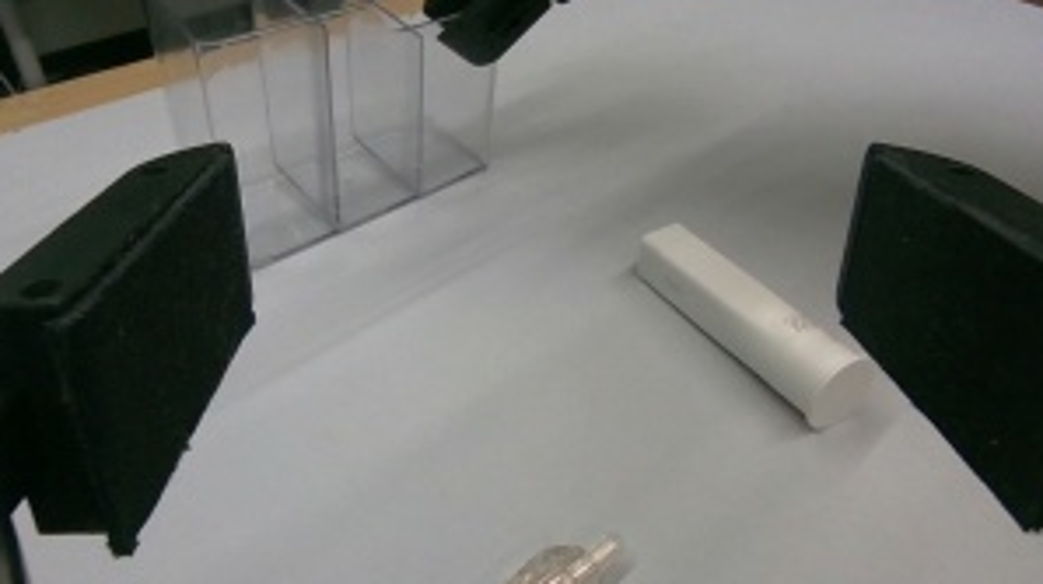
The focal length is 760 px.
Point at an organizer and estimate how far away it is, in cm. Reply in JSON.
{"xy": [316, 78], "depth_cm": 28.6}
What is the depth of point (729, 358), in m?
0.263
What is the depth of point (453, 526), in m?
0.212
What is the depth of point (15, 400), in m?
0.065
